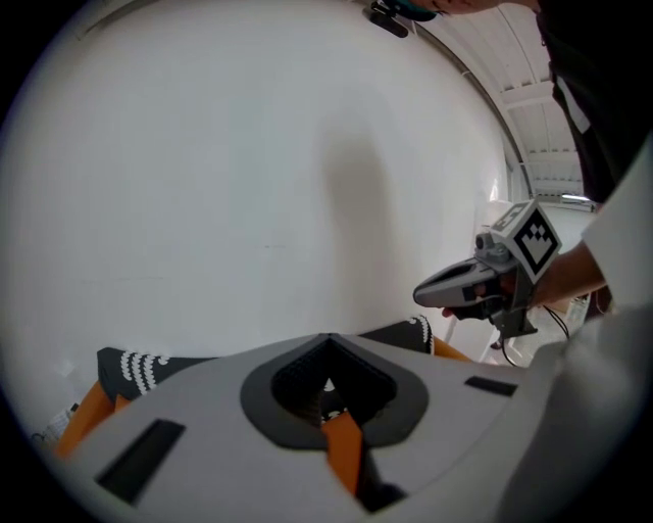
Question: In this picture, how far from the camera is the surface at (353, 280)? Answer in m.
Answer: Approximately 0.508 m.

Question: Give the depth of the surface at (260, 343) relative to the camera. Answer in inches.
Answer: Roughly 16.6 in.

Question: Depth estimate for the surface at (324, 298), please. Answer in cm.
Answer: Close to 48.0 cm.

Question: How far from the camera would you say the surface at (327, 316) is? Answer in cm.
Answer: Close to 49.8 cm.

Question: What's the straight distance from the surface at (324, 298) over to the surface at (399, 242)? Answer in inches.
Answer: I get 13.7 in.

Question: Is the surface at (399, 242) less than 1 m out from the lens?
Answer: Yes.

